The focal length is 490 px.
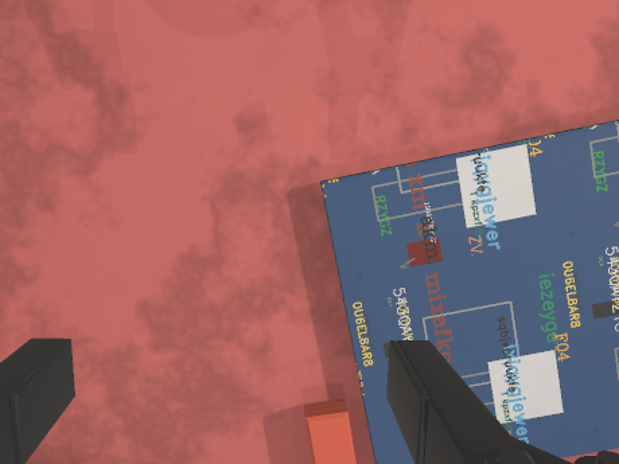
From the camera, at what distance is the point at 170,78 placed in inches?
7.85

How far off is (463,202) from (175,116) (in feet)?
0.411

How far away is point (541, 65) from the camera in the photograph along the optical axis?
206 mm

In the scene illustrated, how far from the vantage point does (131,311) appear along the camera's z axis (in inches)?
8.45

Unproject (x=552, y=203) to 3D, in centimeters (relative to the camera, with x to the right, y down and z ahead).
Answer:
(9.8, -1.2, 20.6)

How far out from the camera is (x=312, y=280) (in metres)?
0.216

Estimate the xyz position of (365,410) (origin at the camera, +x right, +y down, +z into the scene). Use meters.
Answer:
(0.025, 0.082, 0.226)

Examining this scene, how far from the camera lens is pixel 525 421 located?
0.221 meters

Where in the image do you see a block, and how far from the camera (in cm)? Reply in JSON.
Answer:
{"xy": [334, 461], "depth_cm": 21.5}

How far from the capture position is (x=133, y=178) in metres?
0.205

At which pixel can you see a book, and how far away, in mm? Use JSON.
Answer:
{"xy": [538, 281], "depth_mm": 211}

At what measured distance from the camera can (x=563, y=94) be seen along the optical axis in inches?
8.21

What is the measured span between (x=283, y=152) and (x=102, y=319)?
11.1 cm

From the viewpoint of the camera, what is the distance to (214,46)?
198 millimetres
